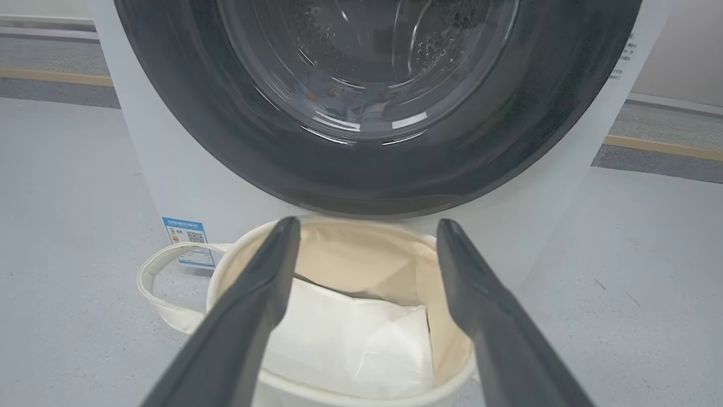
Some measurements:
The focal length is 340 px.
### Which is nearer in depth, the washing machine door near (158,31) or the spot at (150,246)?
washing machine door near (158,31)

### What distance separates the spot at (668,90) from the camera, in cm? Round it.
109

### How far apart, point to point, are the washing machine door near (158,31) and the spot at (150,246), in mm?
500

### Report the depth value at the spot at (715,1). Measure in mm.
892

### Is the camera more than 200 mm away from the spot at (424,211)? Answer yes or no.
yes

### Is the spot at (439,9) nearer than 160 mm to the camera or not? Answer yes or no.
no

